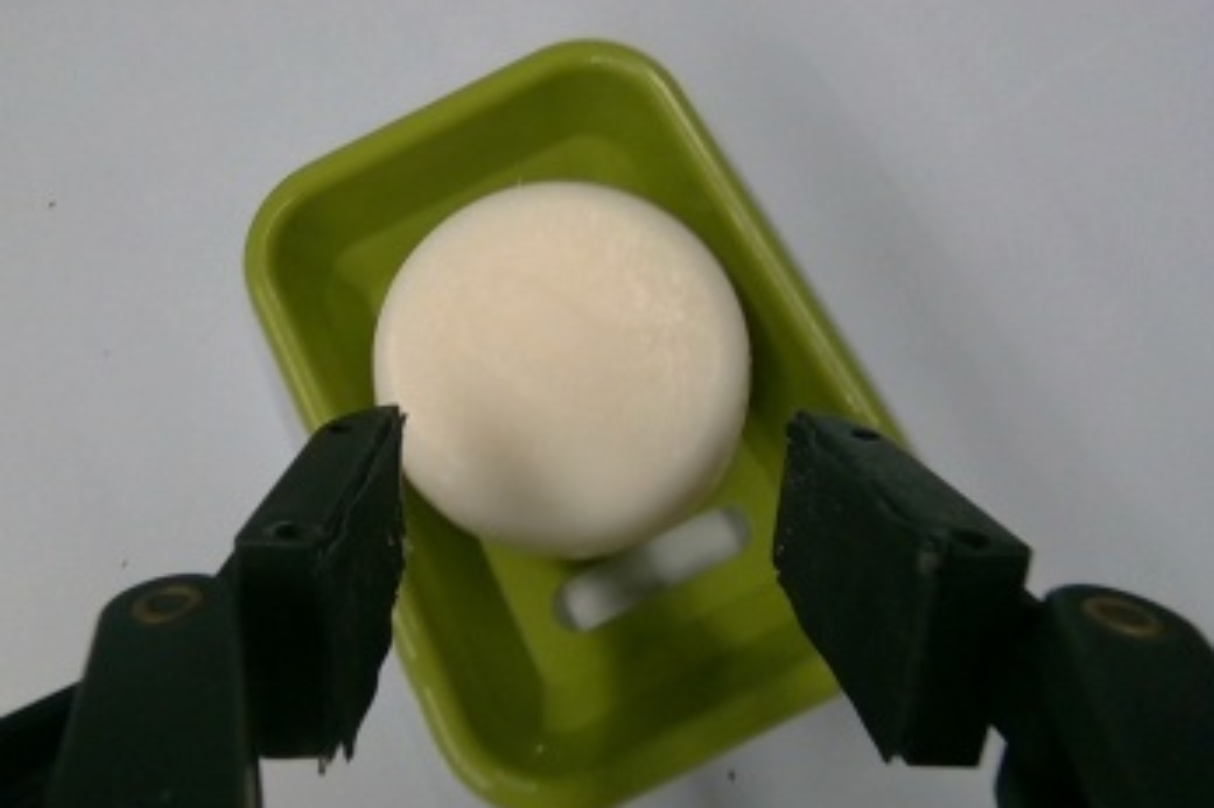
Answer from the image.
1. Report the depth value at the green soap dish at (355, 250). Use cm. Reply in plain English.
From the viewpoint of this photo, the green soap dish at (355, 250) is 16.3 cm away.
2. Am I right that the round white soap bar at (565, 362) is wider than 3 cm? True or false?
True
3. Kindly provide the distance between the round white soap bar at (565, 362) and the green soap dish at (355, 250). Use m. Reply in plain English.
Between the round white soap bar at (565, 362) and the green soap dish at (355, 250), the distance is 0.065 m.
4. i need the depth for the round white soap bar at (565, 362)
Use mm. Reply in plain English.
From the lens, the round white soap bar at (565, 362) is about 121 mm away.
